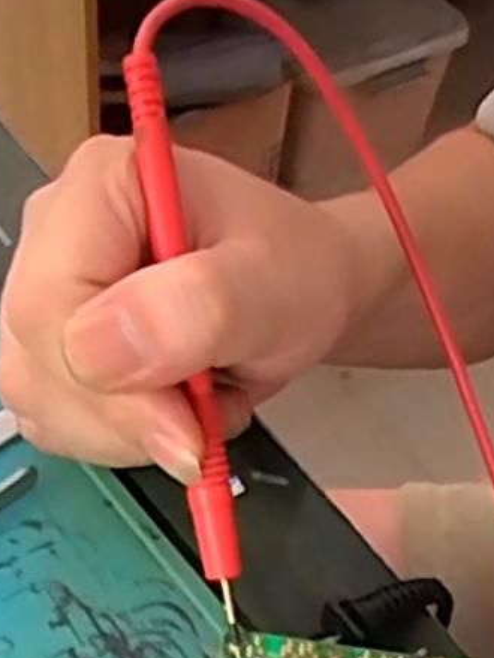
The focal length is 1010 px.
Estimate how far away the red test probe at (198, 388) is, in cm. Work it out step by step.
Edges: (142, 48), (231, 633)
True span ≈ 12.6 cm
Span in the image = √((231 - 142)² + (633 - 48)²) = 592 px
Depth = focal length · true span / span in the image = 1010 · 12.6 / 592 = 21.5 cm
